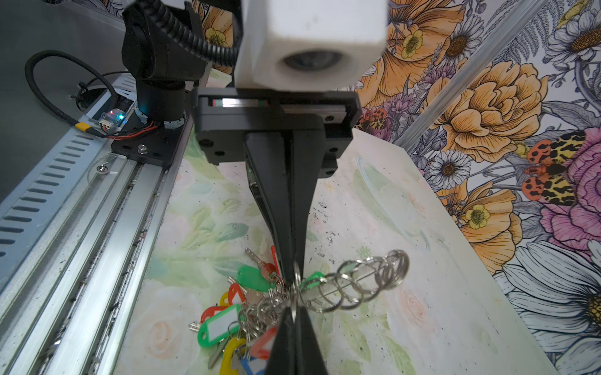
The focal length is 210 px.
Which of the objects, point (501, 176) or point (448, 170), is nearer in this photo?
point (501, 176)

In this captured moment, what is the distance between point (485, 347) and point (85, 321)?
0.552m

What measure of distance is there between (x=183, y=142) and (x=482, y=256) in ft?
2.495

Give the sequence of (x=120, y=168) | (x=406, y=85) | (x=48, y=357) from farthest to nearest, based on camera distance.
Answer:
(x=406, y=85), (x=120, y=168), (x=48, y=357)

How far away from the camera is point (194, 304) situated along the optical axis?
21.4 cm

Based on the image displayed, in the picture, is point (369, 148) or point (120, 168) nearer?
point (120, 168)

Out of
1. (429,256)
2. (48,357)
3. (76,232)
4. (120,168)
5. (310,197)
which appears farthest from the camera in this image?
(429,256)

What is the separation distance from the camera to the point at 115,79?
0.359 m

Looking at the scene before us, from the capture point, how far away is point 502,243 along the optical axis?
0.537 meters

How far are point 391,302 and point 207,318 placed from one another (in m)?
0.266

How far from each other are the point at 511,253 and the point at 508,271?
41 mm

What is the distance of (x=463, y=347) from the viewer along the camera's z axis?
336 mm

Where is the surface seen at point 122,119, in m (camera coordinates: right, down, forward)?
(-0.250, -0.108, 0.307)

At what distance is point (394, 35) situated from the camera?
1.913 ft

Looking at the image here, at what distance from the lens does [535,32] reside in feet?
1.831

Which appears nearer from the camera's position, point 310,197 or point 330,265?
point 310,197

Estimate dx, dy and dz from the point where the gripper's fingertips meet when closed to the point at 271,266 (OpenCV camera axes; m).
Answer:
(-0.029, 0.032, 0.181)

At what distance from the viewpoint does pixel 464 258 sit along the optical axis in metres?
0.504

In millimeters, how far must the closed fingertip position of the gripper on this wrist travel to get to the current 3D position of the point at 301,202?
54

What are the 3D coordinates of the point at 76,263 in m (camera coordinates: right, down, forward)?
(-0.203, 0.056, 0.196)

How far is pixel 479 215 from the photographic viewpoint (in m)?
0.591

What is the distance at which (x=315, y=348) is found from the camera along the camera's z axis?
66mm

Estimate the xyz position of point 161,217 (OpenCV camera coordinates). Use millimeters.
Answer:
(-161, 22, 255)

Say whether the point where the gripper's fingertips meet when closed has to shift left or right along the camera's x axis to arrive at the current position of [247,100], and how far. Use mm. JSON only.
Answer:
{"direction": "left", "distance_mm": 25}

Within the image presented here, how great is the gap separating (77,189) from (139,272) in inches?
4.60

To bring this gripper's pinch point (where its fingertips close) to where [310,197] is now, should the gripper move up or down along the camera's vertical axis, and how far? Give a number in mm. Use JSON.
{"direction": "up", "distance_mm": 51}

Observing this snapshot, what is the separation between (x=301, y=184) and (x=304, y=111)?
42 mm
